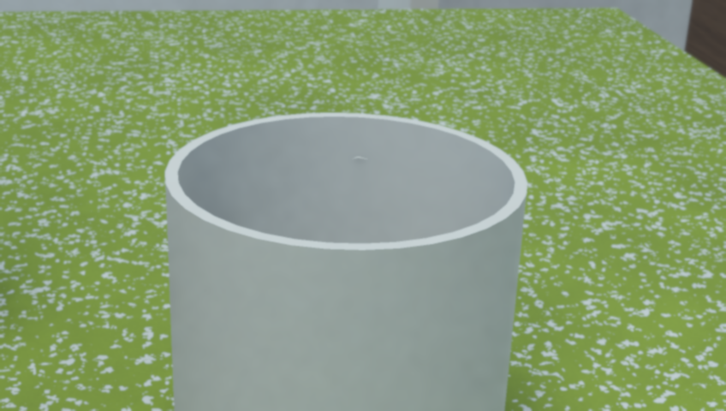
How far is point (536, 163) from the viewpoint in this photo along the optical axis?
52.2 centimetres

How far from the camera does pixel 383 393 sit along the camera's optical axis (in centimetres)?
25.4

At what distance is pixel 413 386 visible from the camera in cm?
25.6

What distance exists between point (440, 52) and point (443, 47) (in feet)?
0.040

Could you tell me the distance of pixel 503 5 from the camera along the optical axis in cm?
267.9

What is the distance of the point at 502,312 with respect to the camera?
10.62 inches

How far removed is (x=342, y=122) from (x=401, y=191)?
1.03 inches

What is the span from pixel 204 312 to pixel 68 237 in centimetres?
18.9

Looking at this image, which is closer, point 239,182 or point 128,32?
point 239,182

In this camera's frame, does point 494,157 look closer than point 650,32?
Yes

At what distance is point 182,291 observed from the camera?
266mm

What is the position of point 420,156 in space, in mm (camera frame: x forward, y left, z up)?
(316, -16, 14)

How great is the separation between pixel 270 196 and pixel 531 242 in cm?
15.4

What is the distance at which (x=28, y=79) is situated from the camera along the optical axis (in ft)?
2.004

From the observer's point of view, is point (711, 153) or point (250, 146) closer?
point (250, 146)

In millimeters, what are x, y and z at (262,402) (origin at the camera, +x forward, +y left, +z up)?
(258, 23, -45)

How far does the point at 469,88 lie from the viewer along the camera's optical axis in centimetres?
62.3

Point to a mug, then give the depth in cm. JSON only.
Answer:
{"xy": [342, 297], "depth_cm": 24.3}
